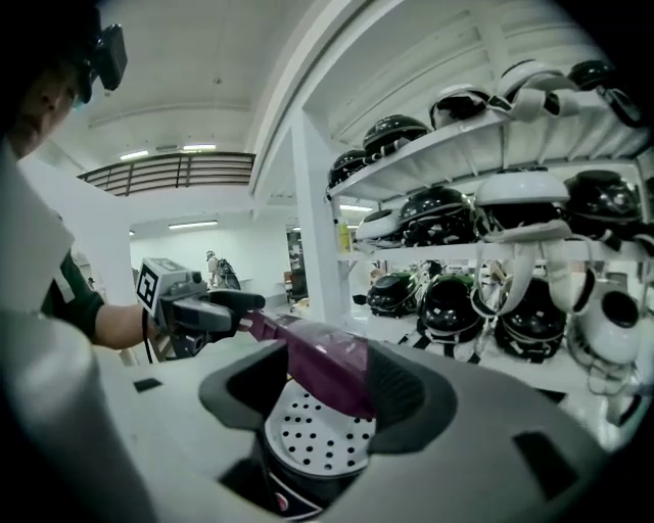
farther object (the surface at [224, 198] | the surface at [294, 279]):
the surface at [294, 279]
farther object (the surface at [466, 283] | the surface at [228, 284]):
the surface at [228, 284]
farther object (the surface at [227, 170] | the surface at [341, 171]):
the surface at [227, 170]
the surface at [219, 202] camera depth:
2.79 m
